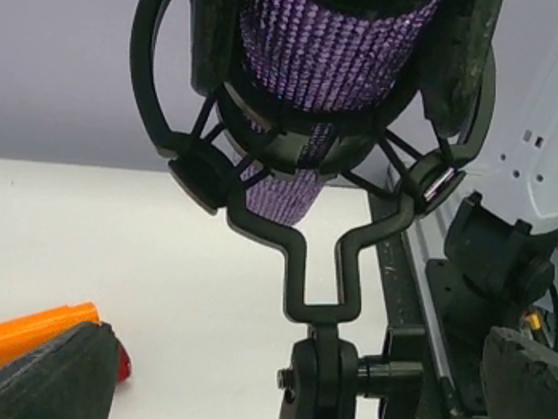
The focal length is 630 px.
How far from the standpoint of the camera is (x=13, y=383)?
102mm

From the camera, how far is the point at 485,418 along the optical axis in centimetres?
50.6

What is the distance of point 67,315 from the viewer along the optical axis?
531 millimetres

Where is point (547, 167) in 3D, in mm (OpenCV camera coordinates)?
(198, -31, 456)

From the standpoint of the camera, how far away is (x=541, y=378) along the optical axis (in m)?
0.11

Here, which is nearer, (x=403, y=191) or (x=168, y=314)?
(x=403, y=191)

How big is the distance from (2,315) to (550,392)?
54.6cm

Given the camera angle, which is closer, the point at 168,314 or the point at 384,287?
the point at 168,314

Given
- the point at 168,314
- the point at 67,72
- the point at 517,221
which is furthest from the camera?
the point at 67,72

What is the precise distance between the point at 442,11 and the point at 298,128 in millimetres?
42

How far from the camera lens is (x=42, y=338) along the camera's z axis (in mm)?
516

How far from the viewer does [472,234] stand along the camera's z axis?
0.51m

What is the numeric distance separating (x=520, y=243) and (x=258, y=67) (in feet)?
1.28

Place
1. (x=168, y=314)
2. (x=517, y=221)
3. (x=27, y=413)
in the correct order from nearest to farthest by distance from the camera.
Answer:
(x=27, y=413) → (x=517, y=221) → (x=168, y=314)

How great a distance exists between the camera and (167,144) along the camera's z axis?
159mm

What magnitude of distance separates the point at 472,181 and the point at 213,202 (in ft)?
2.29

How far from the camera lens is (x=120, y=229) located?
67.3 centimetres

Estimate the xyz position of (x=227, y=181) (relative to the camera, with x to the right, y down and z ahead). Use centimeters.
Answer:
(-1.3, -0.7, 15.8)

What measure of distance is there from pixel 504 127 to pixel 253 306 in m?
0.44

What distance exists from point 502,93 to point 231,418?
1.776 feet

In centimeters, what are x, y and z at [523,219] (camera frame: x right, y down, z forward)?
(18.7, 0.8, 47.1)

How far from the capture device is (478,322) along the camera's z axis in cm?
55.0

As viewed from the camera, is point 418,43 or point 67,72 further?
point 67,72
